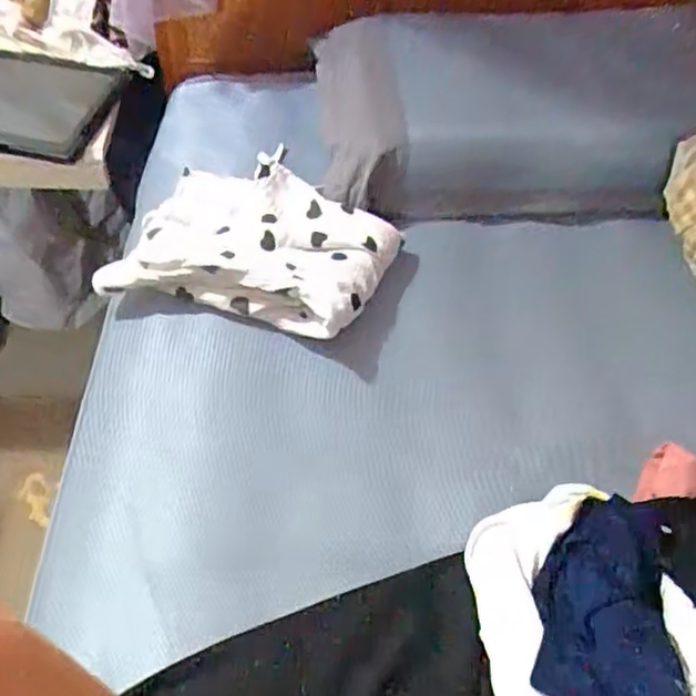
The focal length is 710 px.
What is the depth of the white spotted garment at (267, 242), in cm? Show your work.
Edges: (163, 200), (340, 332)
Real span ≈ 26.3 cm
Span in pixels = √((340 - 163)² + (332 - 200)²) = 221 px
Distance = focal length × real span / span in pixels = 710 × 26.3 / 221 = 84.5 cm
